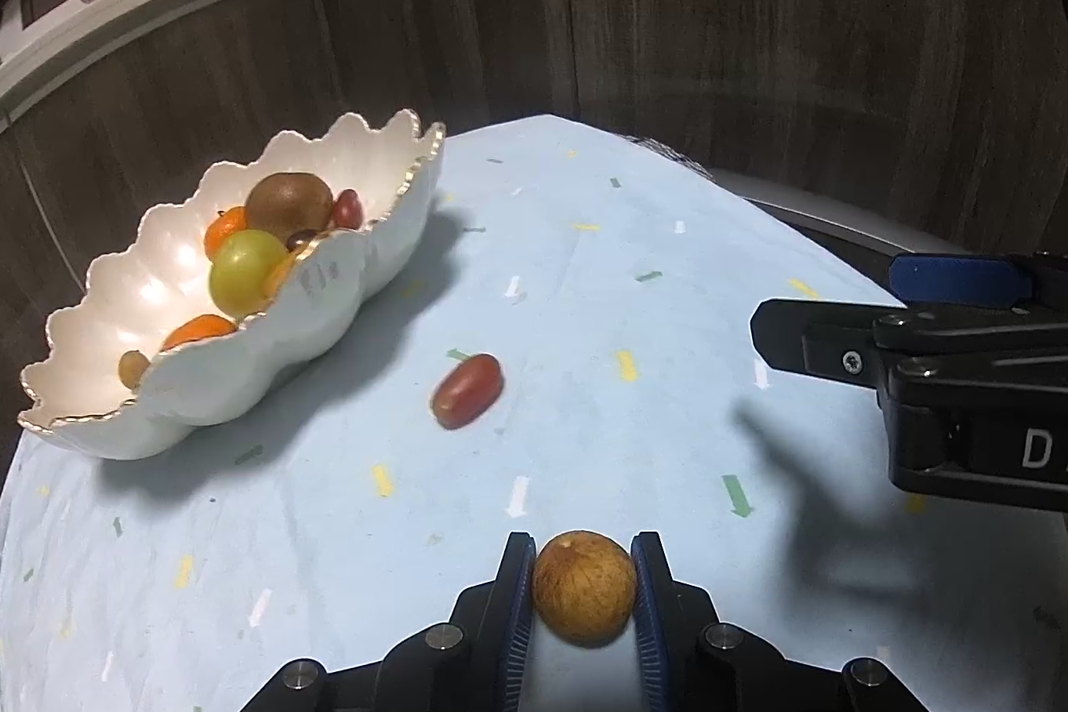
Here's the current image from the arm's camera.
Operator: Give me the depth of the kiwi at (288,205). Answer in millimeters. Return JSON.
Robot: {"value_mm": 230}
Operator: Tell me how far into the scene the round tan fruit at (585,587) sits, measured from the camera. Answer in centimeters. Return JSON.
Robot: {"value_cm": 10.0}
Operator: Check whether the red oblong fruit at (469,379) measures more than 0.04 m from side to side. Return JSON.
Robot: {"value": false}
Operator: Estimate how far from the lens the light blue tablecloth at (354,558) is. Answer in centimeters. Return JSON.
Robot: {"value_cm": 13.5}
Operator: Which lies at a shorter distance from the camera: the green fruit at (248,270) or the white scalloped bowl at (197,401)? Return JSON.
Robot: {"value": "white scalloped bowl"}
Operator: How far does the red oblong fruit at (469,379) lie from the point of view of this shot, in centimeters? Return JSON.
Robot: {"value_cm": 16.3}
